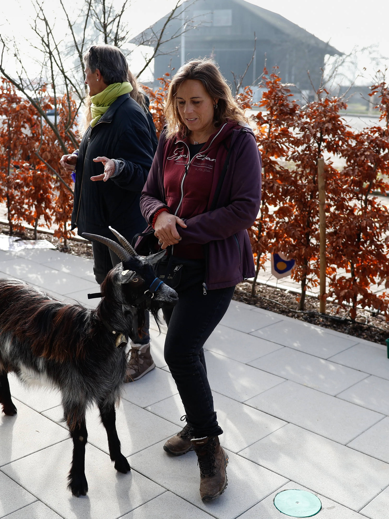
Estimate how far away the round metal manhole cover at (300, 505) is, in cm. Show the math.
Endpoints: (273, 503), (321, 503)
Physical span ≈ 22.2 cm
Span in the image = 321 − 273 = 48 px
Focal length ≈ 540 px
Depth = focal length × physical span / span in the image = 540 × 22.2 / 48 = 249.8 cm
